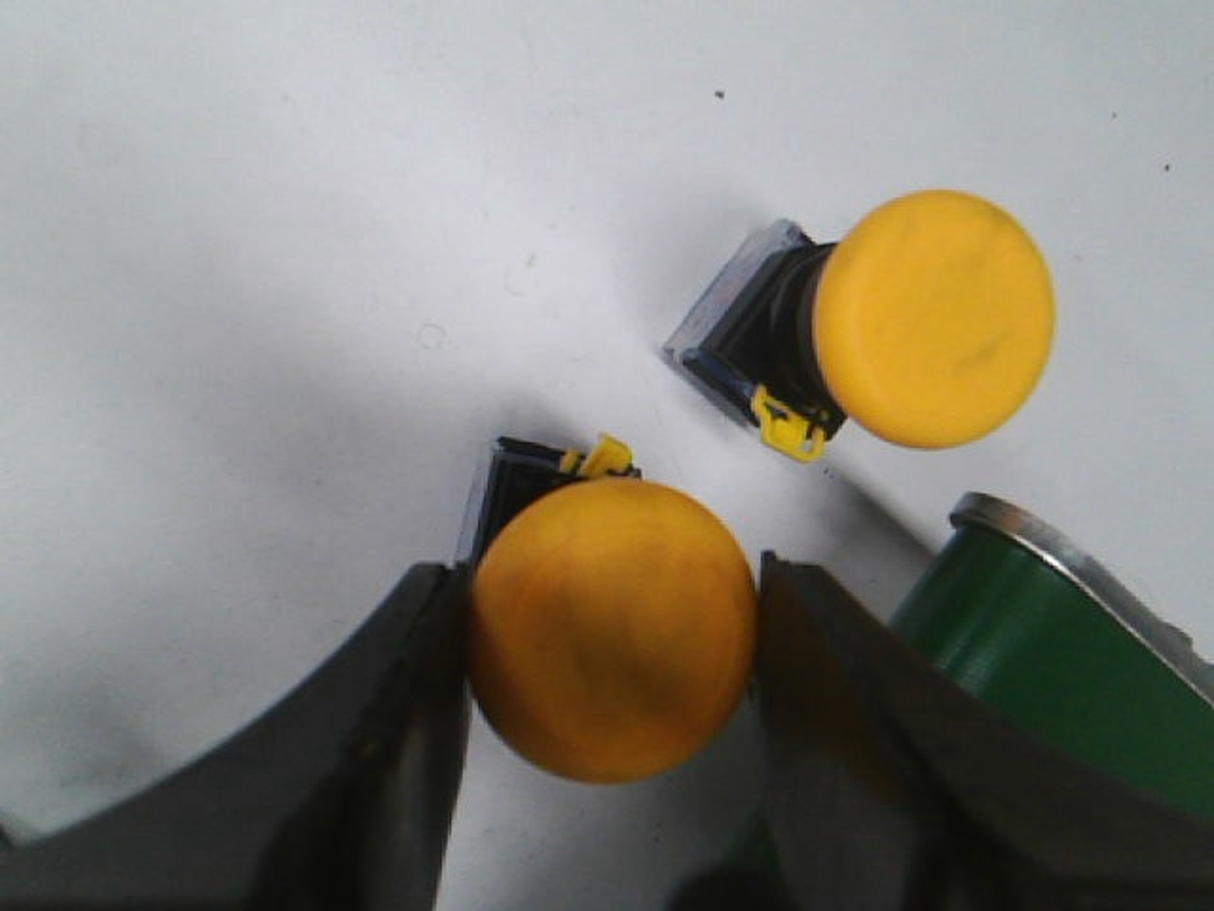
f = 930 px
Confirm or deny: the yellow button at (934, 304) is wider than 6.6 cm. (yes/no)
No.
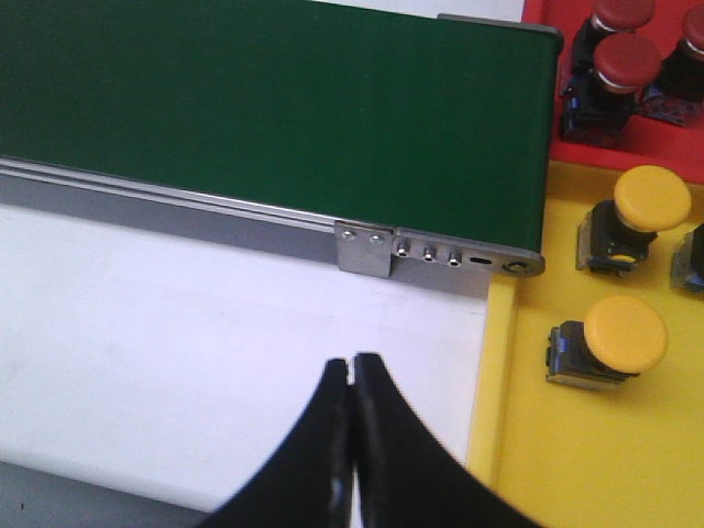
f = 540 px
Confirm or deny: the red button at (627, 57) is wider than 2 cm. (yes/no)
Yes.
